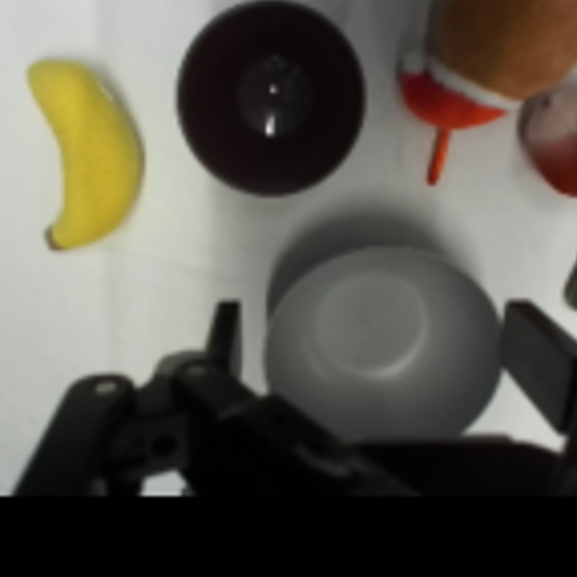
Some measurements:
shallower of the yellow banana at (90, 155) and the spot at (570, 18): the spot at (570, 18)
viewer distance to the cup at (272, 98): 31.0 centimetres
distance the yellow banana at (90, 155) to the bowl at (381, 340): 27.3 centimetres
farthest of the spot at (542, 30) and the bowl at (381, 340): the bowl at (381, 340)
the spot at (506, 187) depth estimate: 38.0 centimetres
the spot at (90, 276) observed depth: 41.3 centimetres
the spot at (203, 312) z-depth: 42.4 centimetres
